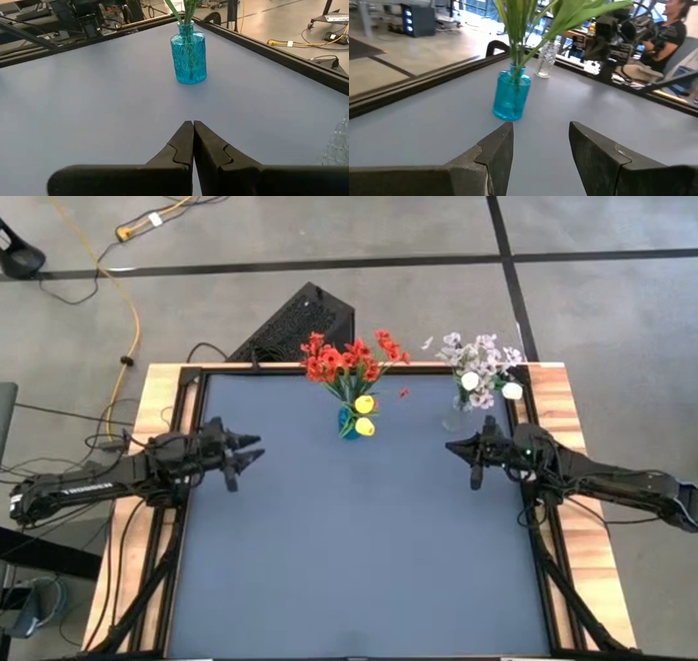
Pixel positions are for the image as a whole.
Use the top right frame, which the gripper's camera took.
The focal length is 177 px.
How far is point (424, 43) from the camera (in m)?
2.839
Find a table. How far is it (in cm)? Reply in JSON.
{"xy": [578, 114], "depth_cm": 43.5}
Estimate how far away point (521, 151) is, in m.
0.289
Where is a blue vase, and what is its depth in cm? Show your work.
Location: (511, 98)
Edges: (496, 90), (526, 95)
Size in pixels = sqrt((526 - 496)^2 + (95 - 90)^2) = 30 px
Real size: about 6.0 cm
Depth = focal length * real size / size in pixels = 177 * 6.0 / 30 = 35.4 cm
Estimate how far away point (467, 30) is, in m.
4.064
